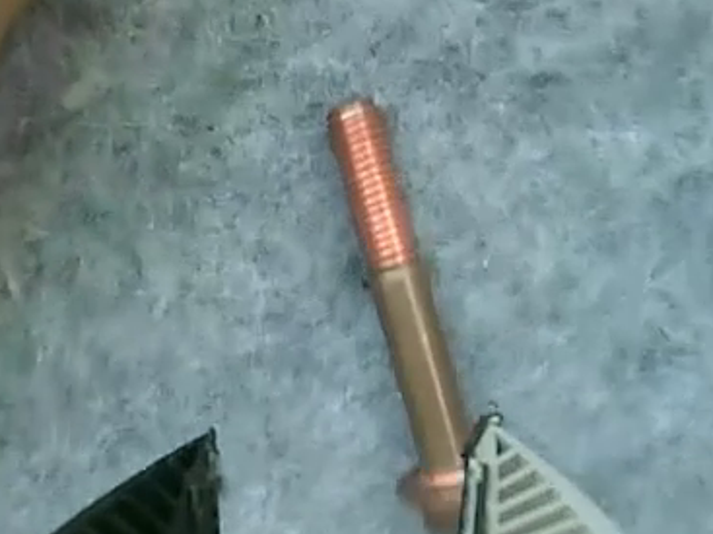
Please tell me the depth of point (33, 43) as seen from the camera. I need it in millimeters.
155 millimetres.
how far point (16, 57) from point (33, 43)
I need it in millimeters.
4 millimetres.
In this picture, how far from the camera is point (156, 123)? I need it in millimeters.
157 millimetres.
